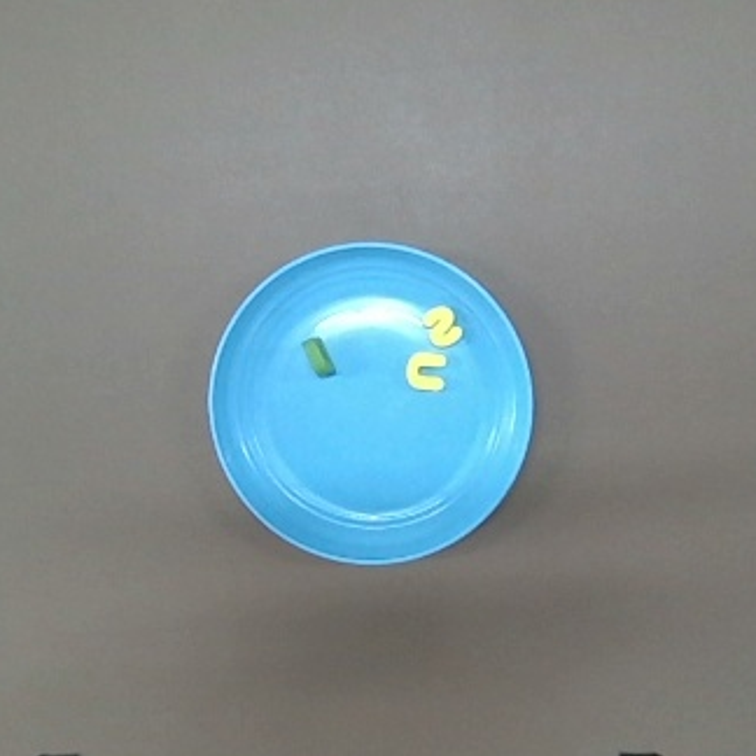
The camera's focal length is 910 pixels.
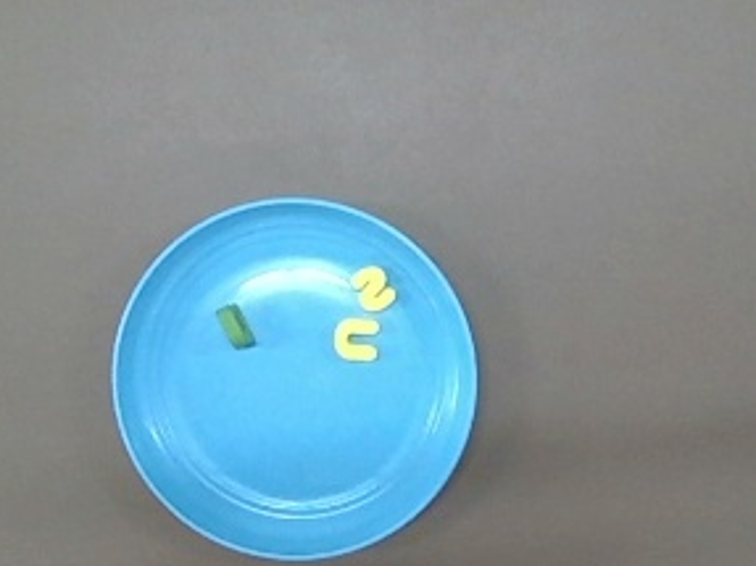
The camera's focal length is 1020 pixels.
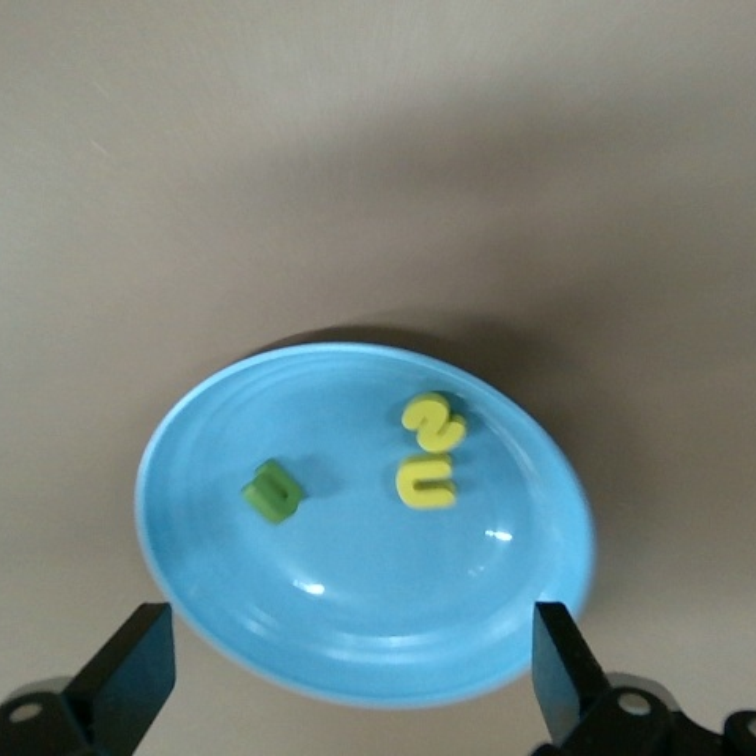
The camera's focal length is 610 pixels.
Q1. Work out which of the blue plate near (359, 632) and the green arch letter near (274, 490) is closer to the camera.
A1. The green arch letter

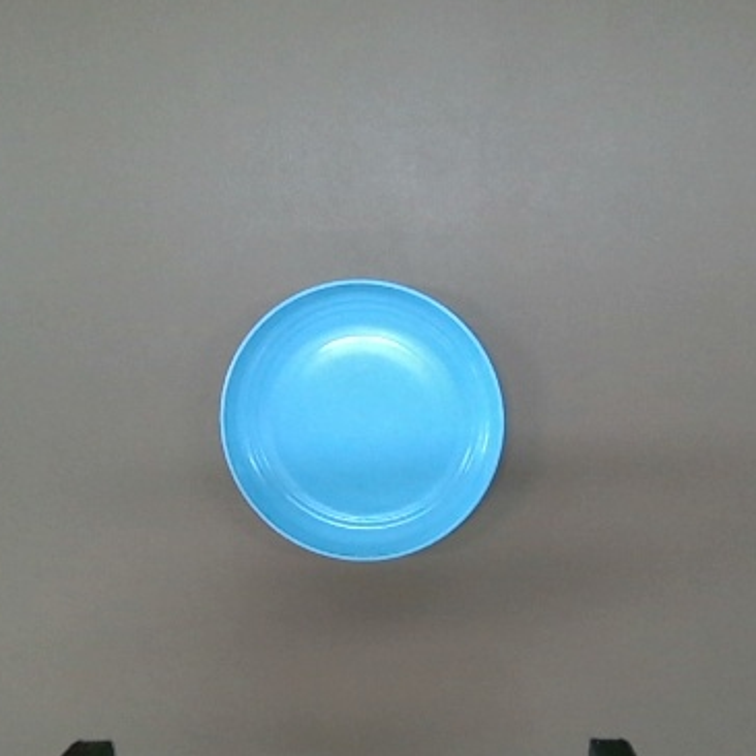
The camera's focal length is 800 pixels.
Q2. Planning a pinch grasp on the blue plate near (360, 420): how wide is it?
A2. 20 centimeters

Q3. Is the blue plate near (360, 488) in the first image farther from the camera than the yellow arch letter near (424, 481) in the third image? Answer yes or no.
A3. Yes

